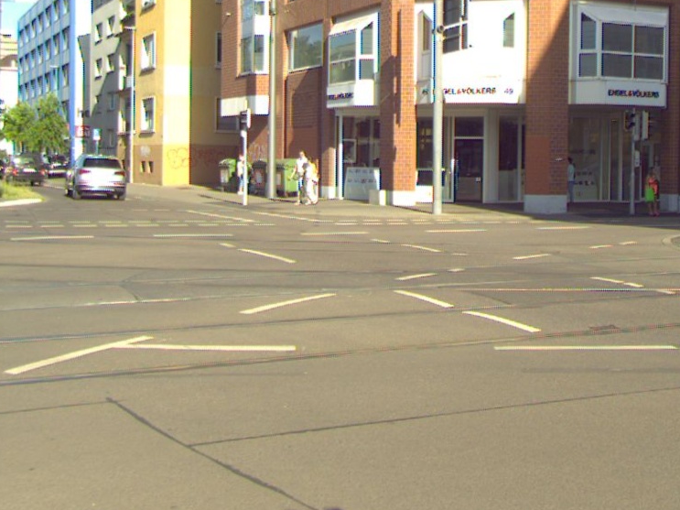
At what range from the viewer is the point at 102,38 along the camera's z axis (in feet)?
225

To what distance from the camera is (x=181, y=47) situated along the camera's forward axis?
47.0m

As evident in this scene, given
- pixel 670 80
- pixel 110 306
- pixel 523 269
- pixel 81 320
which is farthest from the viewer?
pixel 670 80

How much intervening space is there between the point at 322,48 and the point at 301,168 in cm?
514

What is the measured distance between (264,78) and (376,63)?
617cm

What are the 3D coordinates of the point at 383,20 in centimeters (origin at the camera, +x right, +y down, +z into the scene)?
(144, -743, 2919)

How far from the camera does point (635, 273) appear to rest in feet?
36.9

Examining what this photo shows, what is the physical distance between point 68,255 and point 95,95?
64.0m

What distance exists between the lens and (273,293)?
30.9ft

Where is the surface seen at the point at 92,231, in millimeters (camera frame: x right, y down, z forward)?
(-4384, -412, 16039)

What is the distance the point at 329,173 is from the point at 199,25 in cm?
1797

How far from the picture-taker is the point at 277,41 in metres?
36.8

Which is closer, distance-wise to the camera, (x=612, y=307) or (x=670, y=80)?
(x=612, y=307)

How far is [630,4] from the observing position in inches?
1119

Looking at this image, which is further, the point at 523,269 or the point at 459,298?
the point at 523,269

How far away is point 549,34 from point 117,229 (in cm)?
1623

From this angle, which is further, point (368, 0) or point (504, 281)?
point (368, 0)

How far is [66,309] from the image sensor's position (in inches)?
340

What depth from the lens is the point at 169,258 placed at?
12566mm

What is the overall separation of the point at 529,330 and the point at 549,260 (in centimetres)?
521

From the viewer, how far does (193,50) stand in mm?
47361

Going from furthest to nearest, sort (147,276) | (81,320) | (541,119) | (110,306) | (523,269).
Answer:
(541,119) > (523,269) > (147,276) > (110,306) > (81,320)

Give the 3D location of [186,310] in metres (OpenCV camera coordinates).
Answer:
(-1.43, 0.49, 8.51)
